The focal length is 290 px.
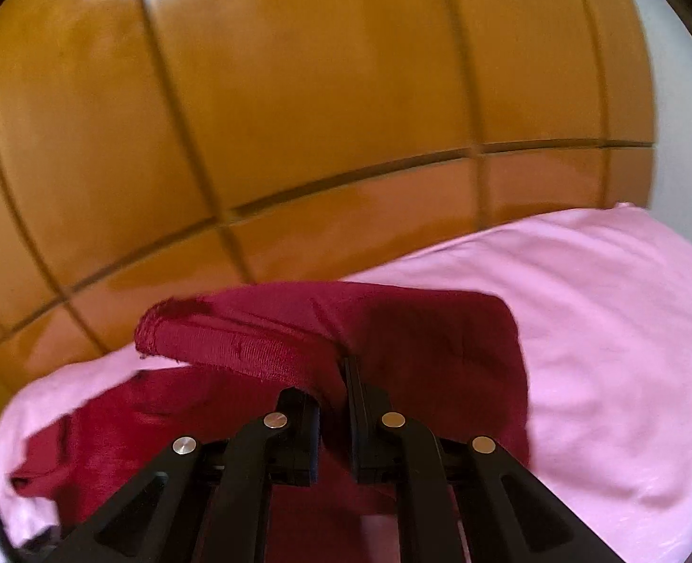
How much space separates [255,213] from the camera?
0.35 m

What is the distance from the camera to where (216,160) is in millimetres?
306

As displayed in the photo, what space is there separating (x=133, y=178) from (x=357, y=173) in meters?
0.29

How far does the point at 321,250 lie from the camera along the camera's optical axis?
0.40 meters

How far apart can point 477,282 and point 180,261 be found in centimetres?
39.3

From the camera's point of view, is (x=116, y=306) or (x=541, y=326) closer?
(x=541, y=326)

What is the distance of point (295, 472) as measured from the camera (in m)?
0.06

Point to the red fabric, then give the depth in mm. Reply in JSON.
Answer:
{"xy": [143, 426], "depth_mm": 252}

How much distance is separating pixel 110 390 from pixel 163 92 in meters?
0.41

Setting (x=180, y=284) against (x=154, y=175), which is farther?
(x=180, y=284)

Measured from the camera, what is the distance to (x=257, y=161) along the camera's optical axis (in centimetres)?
31.7

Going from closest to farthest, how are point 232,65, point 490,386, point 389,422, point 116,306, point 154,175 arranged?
point 389,422, point 490,386, point 232,65, point 154,175, point 116,306

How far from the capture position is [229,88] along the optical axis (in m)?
0.26

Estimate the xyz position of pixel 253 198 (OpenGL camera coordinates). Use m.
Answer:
(-0.113, 0.104, -0.341)

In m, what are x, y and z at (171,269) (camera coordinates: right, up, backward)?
(-0.250, 0.018, -0.369)

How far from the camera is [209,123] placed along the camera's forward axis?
28.0 cm

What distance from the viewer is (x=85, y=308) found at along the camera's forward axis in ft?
1.20

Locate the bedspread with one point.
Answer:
(594, 331)

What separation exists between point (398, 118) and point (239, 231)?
9.80 inches
